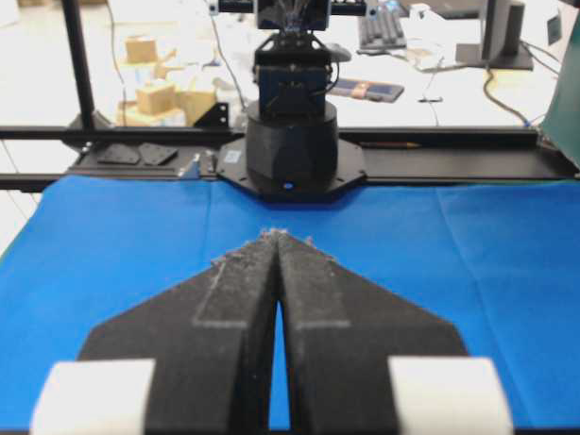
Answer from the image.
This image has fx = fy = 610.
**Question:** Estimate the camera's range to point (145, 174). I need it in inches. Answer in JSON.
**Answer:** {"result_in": 33.4}

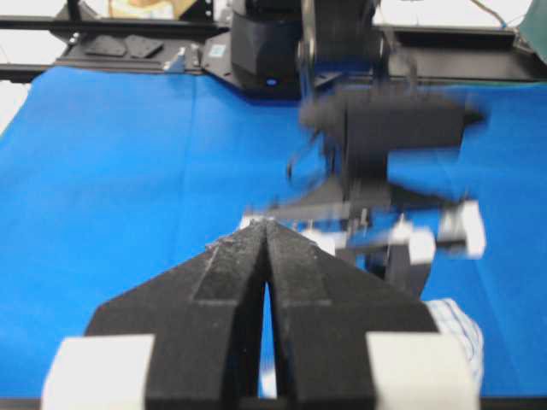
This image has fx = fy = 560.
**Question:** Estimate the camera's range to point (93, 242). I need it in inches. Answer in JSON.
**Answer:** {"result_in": 20.2}

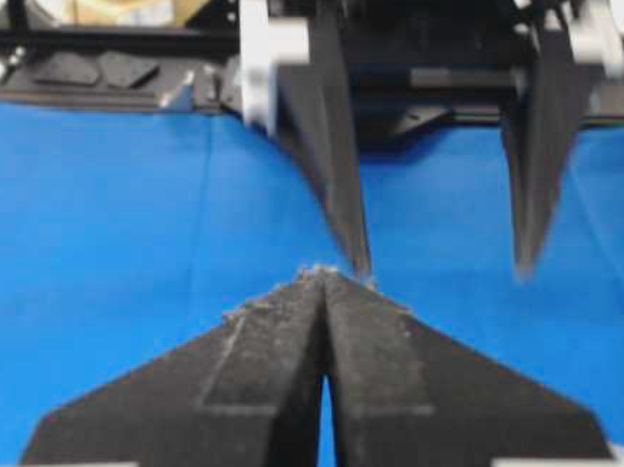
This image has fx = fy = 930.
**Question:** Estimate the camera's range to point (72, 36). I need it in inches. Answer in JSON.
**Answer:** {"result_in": 36.6}

